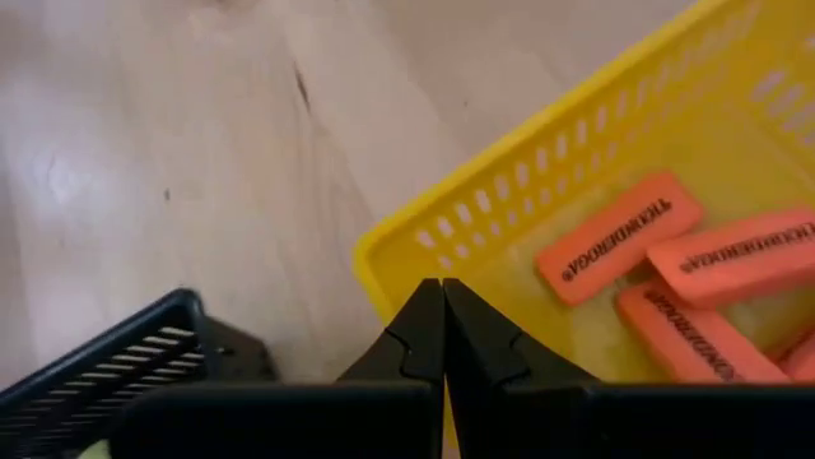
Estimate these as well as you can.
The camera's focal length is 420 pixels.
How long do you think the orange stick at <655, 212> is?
0.054m
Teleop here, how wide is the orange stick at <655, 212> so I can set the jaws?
0.020m
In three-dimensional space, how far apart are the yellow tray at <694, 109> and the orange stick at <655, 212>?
0.041m
